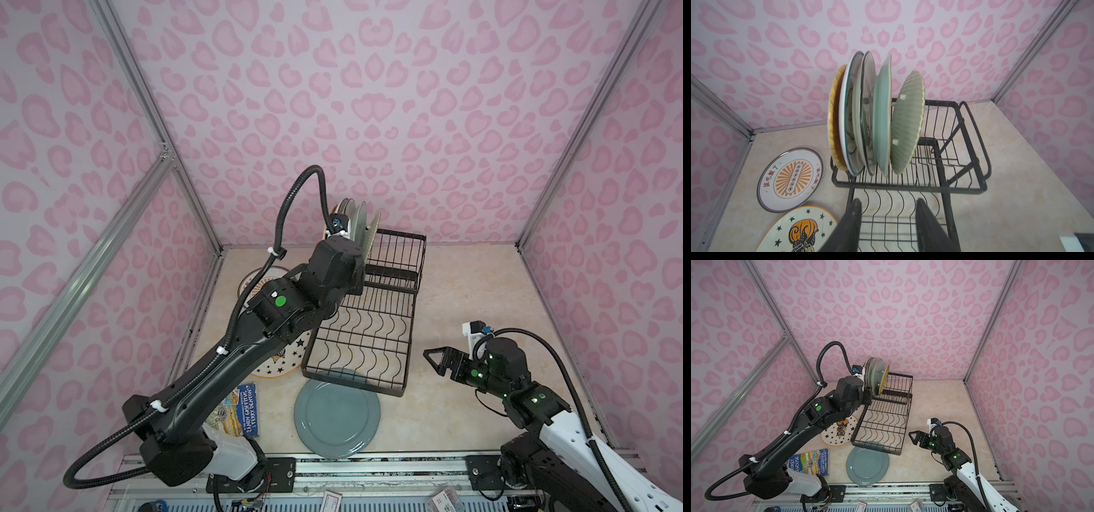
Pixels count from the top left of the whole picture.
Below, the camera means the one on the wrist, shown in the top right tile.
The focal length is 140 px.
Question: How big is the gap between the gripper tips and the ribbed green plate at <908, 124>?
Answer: Approx. 130 mm

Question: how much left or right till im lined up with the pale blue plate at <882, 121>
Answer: Left: 3 mm

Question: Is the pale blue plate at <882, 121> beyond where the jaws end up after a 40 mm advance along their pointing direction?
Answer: Yes

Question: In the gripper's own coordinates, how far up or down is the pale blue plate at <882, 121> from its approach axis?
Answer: Up: 15 mm

